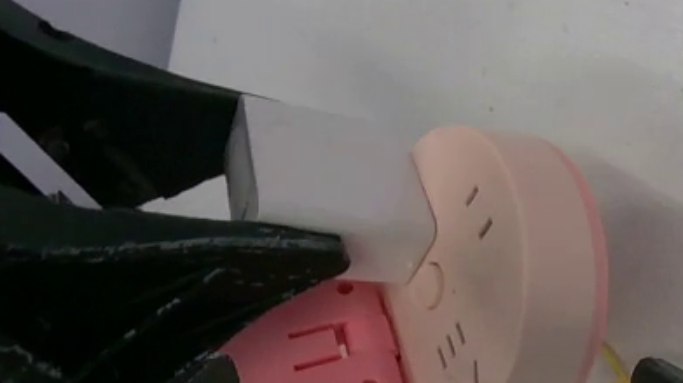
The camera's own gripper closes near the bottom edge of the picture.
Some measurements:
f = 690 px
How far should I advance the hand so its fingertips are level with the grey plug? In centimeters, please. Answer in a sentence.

Counting only the direction the gripper points, the grey plug is ahead of the jaw tips by 7.2 cm.

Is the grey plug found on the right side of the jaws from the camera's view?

No

